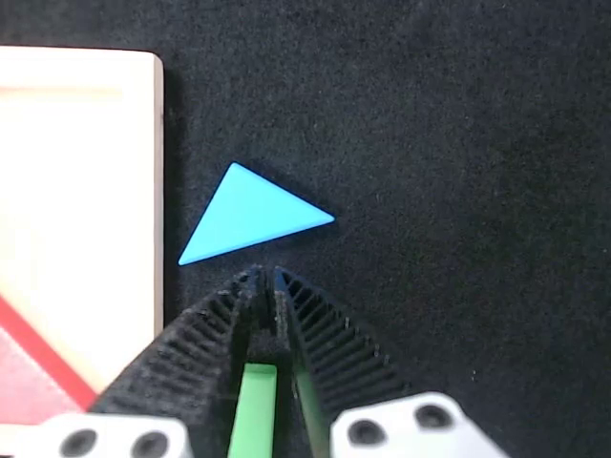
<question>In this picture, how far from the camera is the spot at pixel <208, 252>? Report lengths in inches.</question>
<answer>Approximately 5 inches</answer>
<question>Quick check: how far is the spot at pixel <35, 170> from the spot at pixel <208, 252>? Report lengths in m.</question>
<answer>Approximately 0.06 metres</answer>
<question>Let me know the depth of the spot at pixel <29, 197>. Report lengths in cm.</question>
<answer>Approximately 13 centimetres</answer>
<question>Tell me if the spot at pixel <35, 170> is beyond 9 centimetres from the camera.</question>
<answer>Yep</answer>
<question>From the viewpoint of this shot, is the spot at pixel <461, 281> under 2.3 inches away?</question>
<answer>Nope</answer>
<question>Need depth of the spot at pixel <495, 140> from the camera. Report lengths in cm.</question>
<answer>Approximately 13 centimetres</answer>
